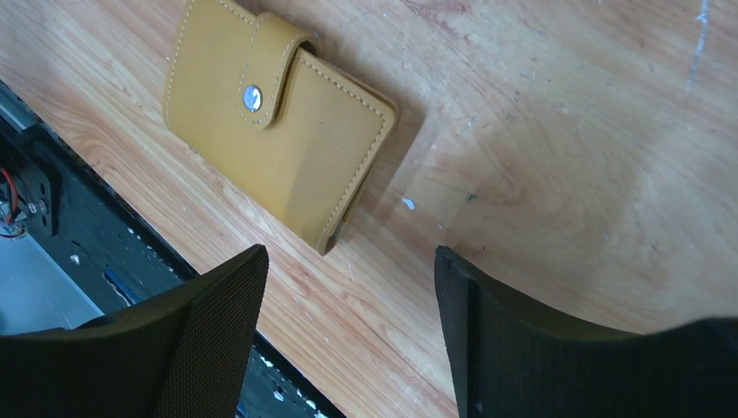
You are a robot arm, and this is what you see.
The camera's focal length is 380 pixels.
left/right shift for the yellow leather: Left 0.9 inches.
